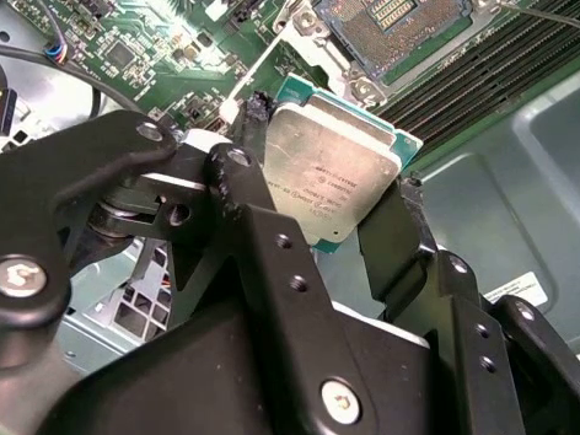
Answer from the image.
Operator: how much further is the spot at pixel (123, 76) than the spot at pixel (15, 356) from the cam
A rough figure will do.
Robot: 0.20 meters
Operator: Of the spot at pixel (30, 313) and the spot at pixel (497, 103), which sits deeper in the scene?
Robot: the spot at pixel (497, 103)
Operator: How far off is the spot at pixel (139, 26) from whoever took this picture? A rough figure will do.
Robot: 0.24 meters
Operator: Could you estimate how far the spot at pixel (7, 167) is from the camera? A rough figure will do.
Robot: 0.08 meters
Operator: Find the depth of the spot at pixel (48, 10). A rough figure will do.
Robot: 0.23 meters
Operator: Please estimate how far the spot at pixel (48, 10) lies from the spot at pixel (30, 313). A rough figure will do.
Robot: 0.22 meters
